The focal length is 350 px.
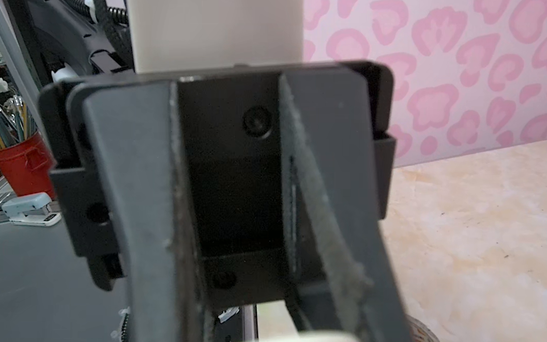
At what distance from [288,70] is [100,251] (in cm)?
7.5

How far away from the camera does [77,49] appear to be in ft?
0.919

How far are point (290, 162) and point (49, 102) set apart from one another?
0.066 m

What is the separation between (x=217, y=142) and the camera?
94 millimetres

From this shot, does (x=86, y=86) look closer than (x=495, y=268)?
Yes

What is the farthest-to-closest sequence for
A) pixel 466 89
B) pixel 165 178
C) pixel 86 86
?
pixel 466 89, pixel 86 86, pixel 165 178

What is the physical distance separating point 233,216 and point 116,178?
50 mm

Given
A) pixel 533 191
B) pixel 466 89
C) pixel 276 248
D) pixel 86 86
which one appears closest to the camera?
pixel 86 86

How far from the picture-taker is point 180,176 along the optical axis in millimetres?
62

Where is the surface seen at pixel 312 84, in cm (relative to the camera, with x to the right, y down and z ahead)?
(0.9, -1.8, 8.4)

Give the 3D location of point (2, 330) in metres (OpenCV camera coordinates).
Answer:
(-0.326, 0.180, 0.389)

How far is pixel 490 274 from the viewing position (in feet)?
1.195

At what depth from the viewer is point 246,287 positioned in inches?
4.34

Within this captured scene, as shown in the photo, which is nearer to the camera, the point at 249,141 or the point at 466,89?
the point at 249,141

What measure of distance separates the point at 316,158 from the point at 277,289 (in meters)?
0.062

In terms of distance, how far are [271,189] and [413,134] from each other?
624 millimetres

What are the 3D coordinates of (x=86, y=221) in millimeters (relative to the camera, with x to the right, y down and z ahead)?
(-55, 14, 100)

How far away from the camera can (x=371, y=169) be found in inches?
2.55

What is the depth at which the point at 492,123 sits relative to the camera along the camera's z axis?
673mm

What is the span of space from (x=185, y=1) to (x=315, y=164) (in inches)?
2.67

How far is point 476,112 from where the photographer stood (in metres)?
0.662

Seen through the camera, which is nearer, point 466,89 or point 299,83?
point 299,83

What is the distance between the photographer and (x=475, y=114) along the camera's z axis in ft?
2.176
